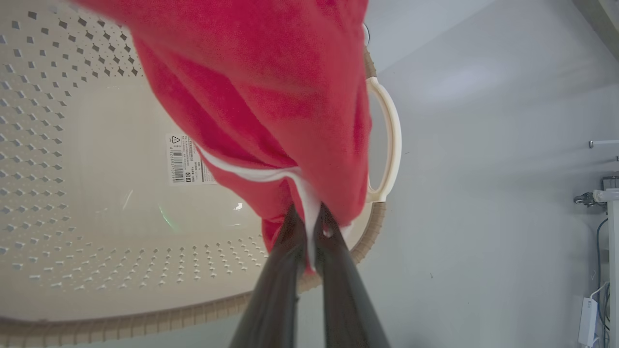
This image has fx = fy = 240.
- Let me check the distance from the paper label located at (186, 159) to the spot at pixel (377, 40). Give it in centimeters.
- Looks like 24.7 cm.
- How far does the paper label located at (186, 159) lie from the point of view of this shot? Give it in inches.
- Around 10.9 in.
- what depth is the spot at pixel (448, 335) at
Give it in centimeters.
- Close to 45.4 cm.
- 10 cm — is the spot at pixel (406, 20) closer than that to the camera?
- no
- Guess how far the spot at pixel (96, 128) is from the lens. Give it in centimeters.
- The depth is 23.7 cm.
